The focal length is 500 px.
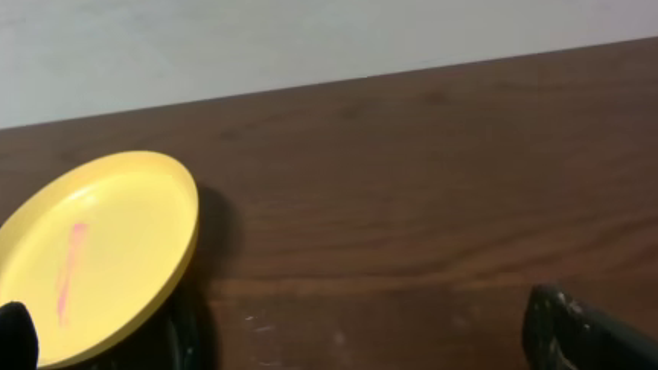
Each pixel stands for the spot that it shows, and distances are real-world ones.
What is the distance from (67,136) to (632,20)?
680mm

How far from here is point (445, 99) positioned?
0.54 metres

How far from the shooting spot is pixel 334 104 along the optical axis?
0.56 metres

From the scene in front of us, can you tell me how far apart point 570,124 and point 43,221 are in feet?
1.52

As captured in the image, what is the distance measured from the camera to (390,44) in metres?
0.59

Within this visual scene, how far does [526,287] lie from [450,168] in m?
0.14

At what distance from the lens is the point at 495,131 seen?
0.47m

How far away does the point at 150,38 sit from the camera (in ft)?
1.87

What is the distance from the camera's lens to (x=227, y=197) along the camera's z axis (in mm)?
435

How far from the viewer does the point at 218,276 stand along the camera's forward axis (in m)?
0.35

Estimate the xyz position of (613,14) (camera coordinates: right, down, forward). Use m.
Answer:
(0.317, -0.193, 0.586)

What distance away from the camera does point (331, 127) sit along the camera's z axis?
1.697 feet

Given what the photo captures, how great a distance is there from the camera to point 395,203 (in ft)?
1.31

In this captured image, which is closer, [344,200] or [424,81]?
[344,200]

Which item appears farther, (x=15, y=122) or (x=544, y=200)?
(x=15, y=122)

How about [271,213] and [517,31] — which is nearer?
[271,213]

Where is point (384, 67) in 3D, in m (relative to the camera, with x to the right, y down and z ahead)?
(0.066, -0.143, 0.608)

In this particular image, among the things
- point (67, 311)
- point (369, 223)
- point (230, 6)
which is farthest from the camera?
point (230, 6)

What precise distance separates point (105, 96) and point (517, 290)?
53.0 cm

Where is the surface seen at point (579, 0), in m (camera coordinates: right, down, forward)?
(0.277, -0.207, 0.576)

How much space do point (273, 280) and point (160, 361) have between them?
0.09 metres

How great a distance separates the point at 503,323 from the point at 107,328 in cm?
23.6

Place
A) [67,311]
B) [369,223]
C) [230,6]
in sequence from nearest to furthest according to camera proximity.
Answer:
[67,311] → [369,223] → [230,6]
